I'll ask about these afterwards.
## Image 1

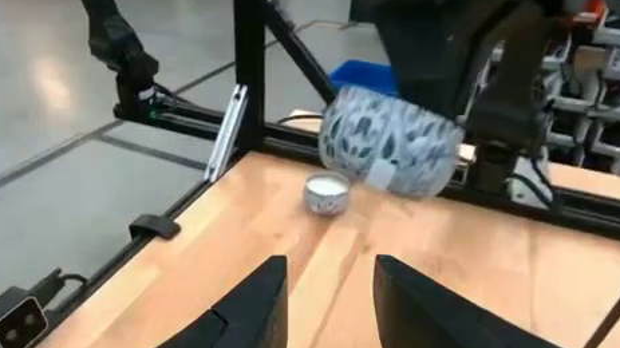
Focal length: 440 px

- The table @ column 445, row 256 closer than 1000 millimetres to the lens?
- Yes
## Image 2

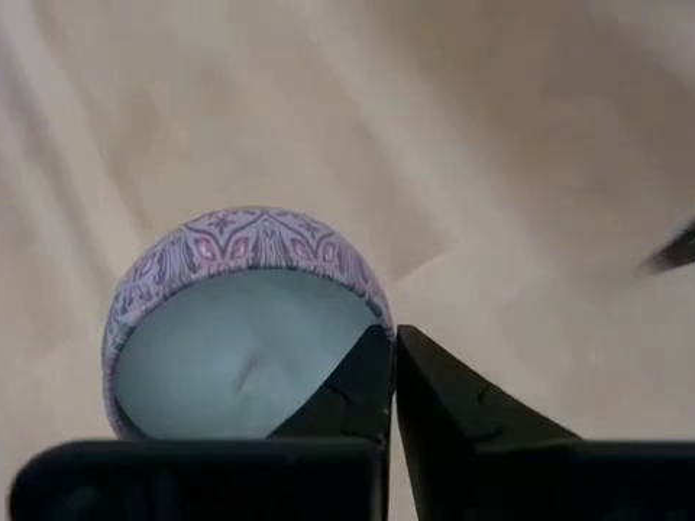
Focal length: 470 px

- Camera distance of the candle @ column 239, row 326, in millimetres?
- 117 millimetres
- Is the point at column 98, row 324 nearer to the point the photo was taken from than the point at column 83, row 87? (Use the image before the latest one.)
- Yes
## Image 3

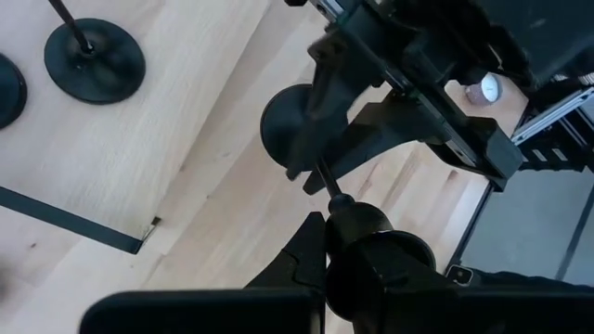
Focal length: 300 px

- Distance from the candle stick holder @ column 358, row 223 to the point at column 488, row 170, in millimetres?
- 131 millimetres
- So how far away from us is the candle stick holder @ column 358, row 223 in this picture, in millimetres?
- 91 millimetres
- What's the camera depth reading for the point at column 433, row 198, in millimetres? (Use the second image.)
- 328 millimetres
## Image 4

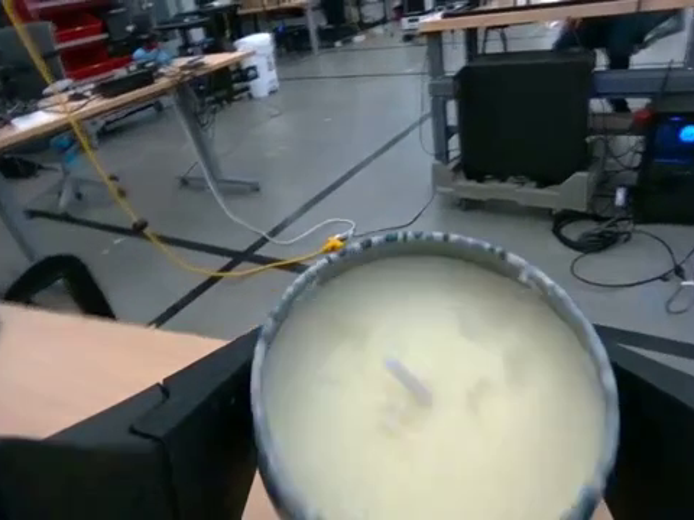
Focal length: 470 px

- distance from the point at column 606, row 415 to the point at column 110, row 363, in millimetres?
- 197 millimetres
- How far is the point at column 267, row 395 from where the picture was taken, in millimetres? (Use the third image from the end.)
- 119 millimetres
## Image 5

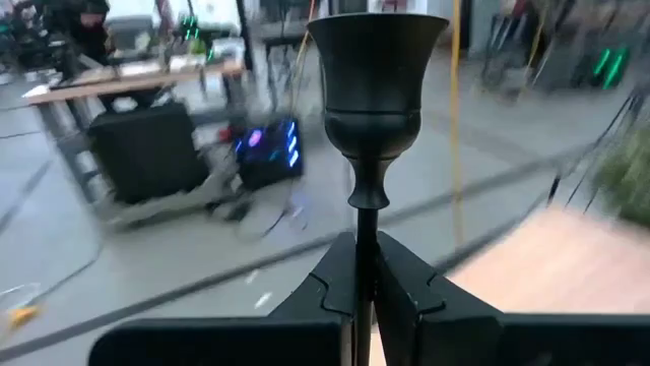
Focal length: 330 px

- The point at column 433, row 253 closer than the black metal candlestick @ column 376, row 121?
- No
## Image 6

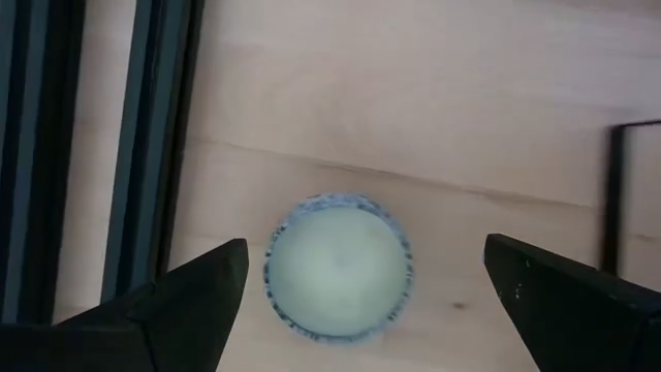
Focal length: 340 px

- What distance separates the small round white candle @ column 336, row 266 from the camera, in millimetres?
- 137 millimetres
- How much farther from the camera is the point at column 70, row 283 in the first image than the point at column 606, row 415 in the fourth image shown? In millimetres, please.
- 362 millimetres
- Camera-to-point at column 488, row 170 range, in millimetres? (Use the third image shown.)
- 179 millimetres
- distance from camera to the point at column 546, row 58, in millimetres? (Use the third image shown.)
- 111 millimetres
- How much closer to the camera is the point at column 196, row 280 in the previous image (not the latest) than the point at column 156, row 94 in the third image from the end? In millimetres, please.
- 682 millimetres
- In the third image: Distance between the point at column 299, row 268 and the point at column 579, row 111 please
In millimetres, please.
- 870 millimetres
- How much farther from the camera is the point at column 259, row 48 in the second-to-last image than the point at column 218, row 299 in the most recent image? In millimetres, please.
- 2953 millimetres
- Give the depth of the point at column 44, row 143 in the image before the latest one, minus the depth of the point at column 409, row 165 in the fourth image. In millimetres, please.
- 642 millimetres
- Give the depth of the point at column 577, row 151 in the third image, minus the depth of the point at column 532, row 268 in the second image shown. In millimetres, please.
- 373 millimetres
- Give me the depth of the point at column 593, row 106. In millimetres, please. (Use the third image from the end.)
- 2137 millimetres
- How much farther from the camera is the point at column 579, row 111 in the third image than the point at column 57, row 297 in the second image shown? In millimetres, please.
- 280 millimetres
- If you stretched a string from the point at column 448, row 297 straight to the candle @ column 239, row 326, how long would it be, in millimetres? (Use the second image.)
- 220 millimetres
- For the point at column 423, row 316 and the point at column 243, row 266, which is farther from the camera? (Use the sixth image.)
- The point at column 423, row 316
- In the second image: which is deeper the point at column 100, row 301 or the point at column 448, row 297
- The point at column 100, row 301
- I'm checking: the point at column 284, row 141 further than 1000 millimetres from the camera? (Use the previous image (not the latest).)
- Yes
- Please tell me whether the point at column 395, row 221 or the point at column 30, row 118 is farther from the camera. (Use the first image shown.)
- The point at column 30, row 118
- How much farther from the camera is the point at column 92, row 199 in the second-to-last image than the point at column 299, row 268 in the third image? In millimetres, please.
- 2200 millimetres
